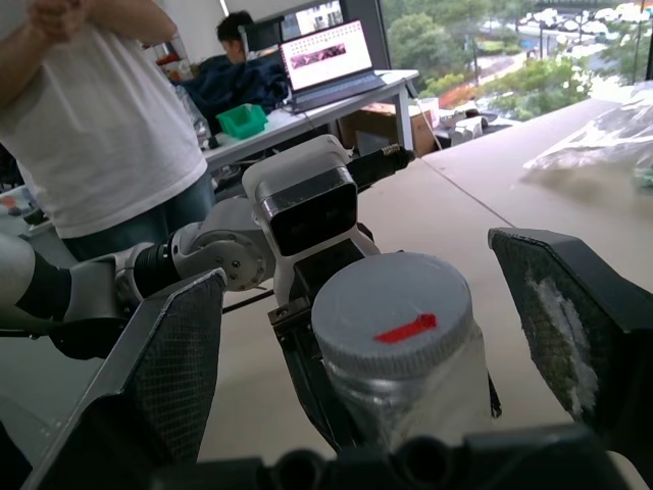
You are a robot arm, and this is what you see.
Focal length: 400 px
> How far from the camera would you say the surface at [41, 199] is?
84.3 cm
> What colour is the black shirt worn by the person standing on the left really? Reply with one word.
White
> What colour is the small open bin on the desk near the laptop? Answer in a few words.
Bright green
> If I drew a straight line from the surface at [119, 90] to the surface at [158, 153], how long would it be?
14.7 cm
> Is the lid at [393, 317] nearer the camera than the surface at [619, 437], or is it the reverse?
the surface at [619, 437]
> What's the z-distance of the surface at [158, 153] from the camera?
88.8 cm
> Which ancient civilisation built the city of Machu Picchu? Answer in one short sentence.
Machu Picchu was built by the Inca.
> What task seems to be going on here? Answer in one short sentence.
Robot grippers seem to be handling a clear jar with a screw-on lid.
